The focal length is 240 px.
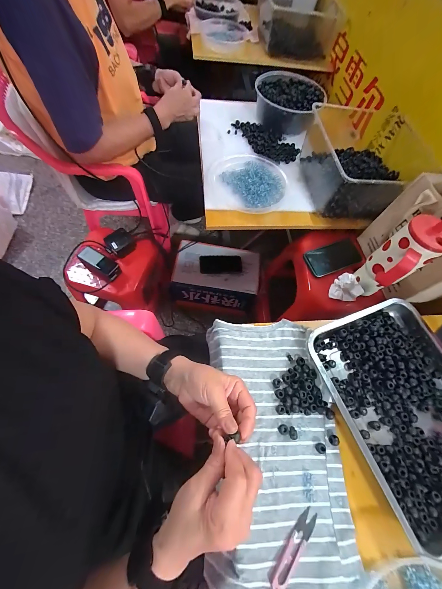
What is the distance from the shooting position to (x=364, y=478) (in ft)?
1.239

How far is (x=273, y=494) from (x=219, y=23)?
146.7 cm

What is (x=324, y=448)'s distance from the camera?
37.7 cm

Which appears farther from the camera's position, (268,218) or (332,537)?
(268,218)

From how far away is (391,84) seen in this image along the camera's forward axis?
99.7 centimetres

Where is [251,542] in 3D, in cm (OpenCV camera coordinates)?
(4.3, 35.0, 33.1)

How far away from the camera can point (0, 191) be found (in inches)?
47.15

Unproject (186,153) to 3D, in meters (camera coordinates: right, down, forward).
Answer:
(-0.122, -0.497, 0.830)

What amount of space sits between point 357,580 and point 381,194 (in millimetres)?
758

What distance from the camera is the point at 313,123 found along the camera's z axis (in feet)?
2.599

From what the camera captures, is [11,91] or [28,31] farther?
[11,91]

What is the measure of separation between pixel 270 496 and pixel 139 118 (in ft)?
2.777

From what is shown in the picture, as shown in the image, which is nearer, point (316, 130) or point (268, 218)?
point (268, 218)

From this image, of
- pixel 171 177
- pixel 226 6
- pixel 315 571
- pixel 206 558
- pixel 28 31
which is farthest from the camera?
pixel 226 6

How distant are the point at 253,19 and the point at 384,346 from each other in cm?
149.6

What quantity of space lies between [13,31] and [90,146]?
202 millimetres

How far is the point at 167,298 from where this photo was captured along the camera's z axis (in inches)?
39.02

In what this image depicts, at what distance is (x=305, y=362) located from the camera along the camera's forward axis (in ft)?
1.451

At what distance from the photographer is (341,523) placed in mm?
347

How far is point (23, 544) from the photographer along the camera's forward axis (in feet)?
0.598

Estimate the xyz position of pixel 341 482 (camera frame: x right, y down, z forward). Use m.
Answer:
(0.189, 0.296, 0.370)

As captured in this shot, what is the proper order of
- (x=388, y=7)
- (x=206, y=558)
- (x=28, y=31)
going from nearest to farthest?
(x=206, y=558) → (x=28, y=31) → (x=388, y=7)

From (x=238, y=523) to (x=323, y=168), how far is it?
81.6cm
